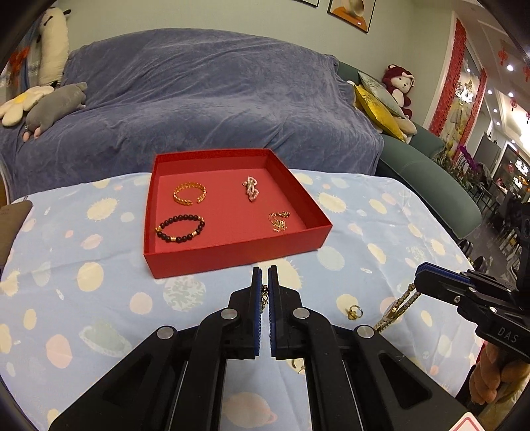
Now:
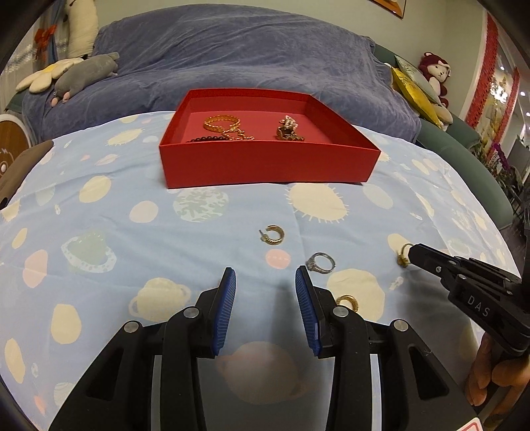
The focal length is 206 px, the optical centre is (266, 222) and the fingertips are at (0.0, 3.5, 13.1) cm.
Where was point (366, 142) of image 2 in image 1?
[319, 214]
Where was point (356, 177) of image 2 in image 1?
[311, 247]
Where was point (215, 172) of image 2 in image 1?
[191, 267]
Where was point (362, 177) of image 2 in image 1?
[316, 245]
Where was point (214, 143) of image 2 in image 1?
[187, 250]
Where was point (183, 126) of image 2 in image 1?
[155, 201]
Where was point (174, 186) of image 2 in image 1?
[159, 277]
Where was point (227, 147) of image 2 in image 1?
[198, 251]
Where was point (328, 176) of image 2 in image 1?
[285, 252]
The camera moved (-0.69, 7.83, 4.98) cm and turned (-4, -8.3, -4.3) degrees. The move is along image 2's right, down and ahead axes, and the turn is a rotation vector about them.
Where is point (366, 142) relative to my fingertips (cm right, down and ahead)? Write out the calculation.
In image 1: (319, 214)
Lens distortion: too large to triangulate
Depth by eye ≈ 23.1 cm
Right of the camera ≈ 13.1 cm
Down from the camera ≈ -10.4 cm
From the fingertips = (right, down, depth) − fingertips = (13.1, -10.4, 23.1) − (0.0, 3.5, 13.1) = (13.1, -13.9, 10.0) cm
Is that point where the fingertips would close? no
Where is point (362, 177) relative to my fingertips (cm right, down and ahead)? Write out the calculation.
In image 1: (316, 245)
Lens distortion: too large to triangulate
Depth by eye ≈ 23.5 cm
Right of the camera ≈ 12.1 cm
Down from the camera ≈ -5.8 cm
From the fingertips = (right, down, depth) − fingertips = (12.1, -5.8, 23.5) − (0.0, 3.5, 13.1) = (12.1, -9.3, 10.4) cm
Is that point where the fingertips would close? no
